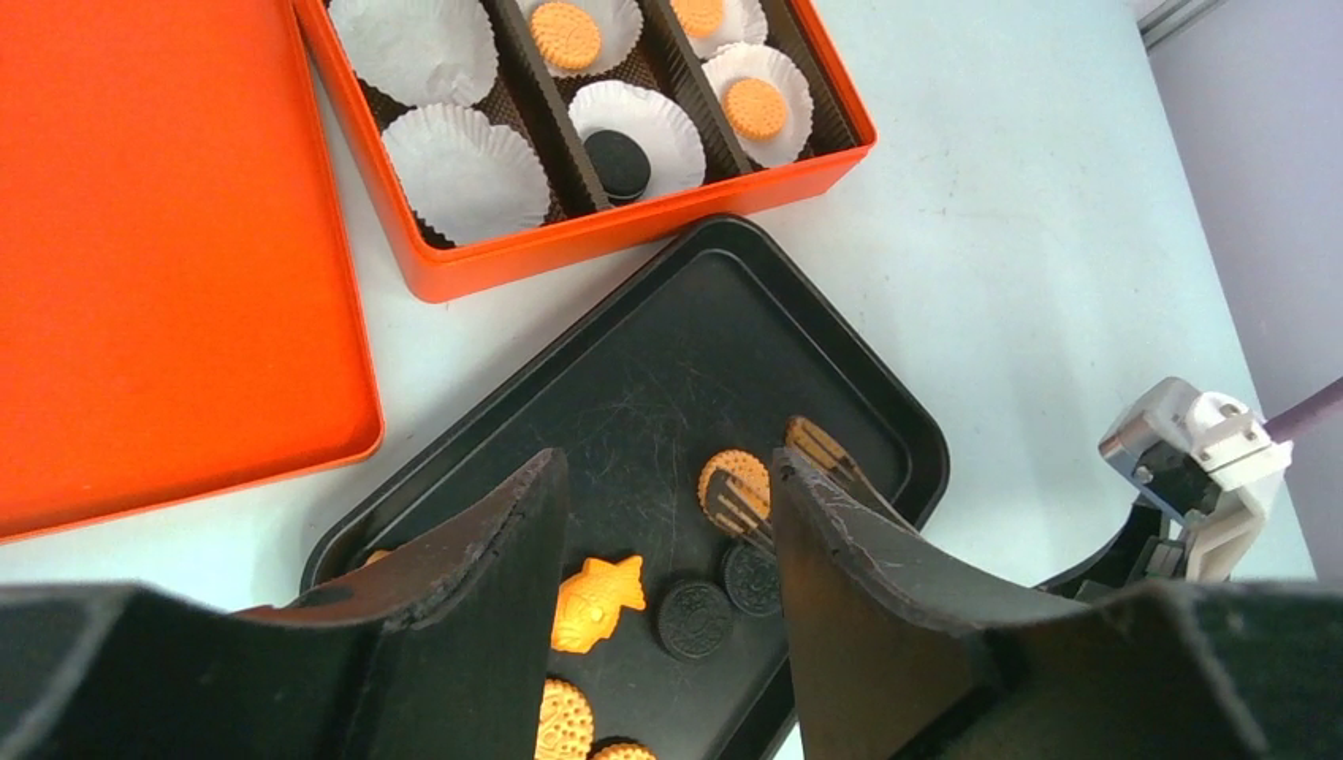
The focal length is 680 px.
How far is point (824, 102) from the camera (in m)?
0.485
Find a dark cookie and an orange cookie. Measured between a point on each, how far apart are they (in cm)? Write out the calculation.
Dark cookie: pixel (697, 608), depth ≈ 37.3 cm
Orange cookie: pixel (753, 102), depth ≈ 48.9 cm
Gap across the image ≈ 32.9 cm
Depth gap = 48.9 − 37.3 = 11.6 cm
Straight-line distance = √(gap across the image² + depth gap²) = √(32.9² + 11.6²) = 34.9 cm
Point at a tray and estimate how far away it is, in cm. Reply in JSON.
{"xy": [715, 349], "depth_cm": 43.6}
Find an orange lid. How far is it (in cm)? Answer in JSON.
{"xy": [189, 388], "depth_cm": 31.7}
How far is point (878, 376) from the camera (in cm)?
45.7
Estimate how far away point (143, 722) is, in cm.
3.5
